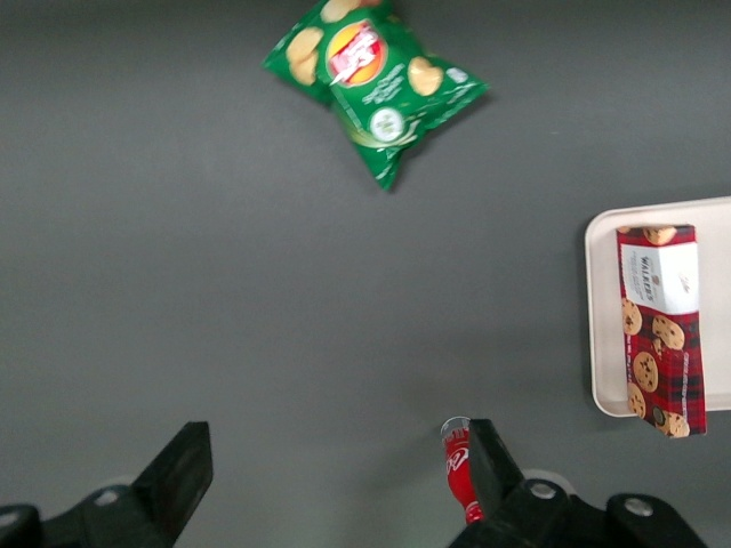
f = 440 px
the red cookie box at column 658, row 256 observed depth ... 47 centimetres.
wrist-cam end effector alignment to the red cookie box ... Right 32 centimetres and up 3 centimetres.
